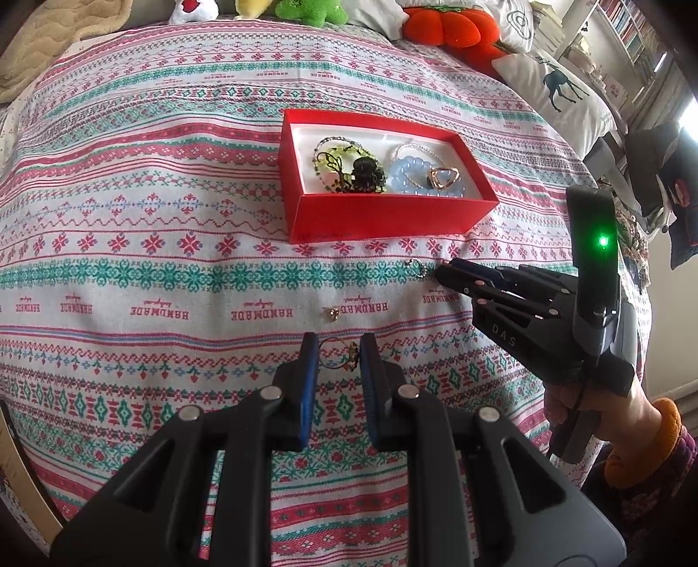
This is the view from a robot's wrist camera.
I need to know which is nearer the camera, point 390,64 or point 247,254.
point 247,254

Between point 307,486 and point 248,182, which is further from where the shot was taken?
point 248,182

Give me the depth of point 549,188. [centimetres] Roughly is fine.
about 36 cm

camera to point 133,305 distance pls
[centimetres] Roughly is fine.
about 14 cm

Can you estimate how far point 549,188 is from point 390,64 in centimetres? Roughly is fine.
about 36 cm

